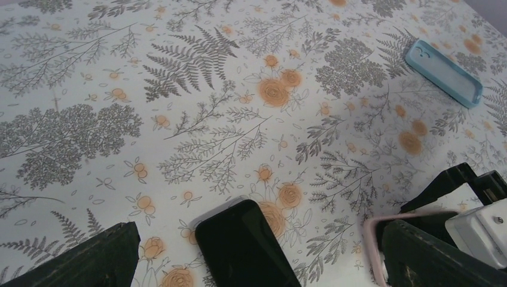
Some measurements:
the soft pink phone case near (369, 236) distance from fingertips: 24.9 cm.
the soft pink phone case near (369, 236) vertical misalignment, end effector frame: Down by 15.0 cm.
